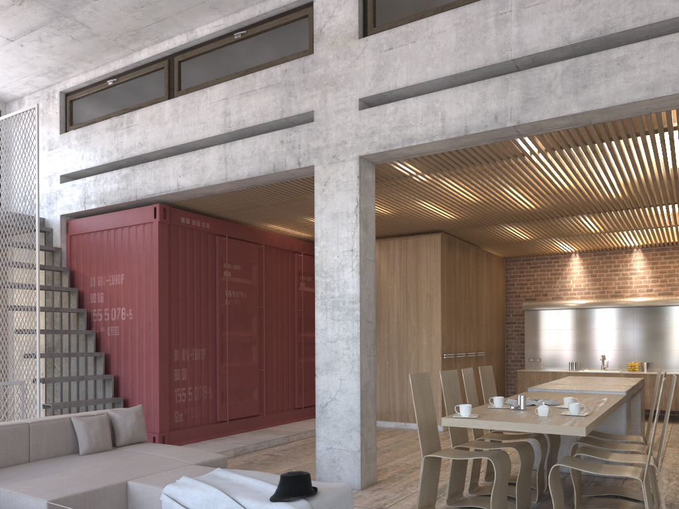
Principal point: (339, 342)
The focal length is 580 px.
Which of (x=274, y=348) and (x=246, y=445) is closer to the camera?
(x=246, y=445)

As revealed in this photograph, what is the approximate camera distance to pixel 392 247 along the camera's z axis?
9.81 meters

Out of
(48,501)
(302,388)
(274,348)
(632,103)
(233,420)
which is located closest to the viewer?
(48,501)

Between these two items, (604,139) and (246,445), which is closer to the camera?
(604,139)

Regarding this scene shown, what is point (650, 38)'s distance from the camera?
15.0ft

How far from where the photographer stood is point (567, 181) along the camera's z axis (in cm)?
662

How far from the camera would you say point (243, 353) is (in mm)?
8661

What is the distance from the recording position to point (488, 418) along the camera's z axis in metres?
4.27

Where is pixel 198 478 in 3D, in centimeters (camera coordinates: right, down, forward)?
(-100, 97, 412)

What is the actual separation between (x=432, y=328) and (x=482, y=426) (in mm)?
5353

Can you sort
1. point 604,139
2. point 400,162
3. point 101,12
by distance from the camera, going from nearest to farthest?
point 604,139 → point 400,162 → point 101,12

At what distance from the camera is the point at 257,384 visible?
29.2 ft

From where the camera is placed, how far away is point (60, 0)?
20.5 ft

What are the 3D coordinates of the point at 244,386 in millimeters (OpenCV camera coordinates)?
(-1414, 654, 8642)

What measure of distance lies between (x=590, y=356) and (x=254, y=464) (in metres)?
7.64

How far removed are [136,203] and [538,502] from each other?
595 centimetres

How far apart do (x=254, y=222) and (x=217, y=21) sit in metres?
2.84

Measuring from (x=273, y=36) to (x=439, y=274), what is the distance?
4.44 meters

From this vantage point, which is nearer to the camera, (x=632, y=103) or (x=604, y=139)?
(x=632, y=103)

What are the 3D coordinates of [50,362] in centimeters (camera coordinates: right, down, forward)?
(-413, 29, 832)

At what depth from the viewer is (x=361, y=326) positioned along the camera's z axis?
5685 millimetres

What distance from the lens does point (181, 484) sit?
3.99 meters

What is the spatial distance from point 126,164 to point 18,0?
2.05 meters
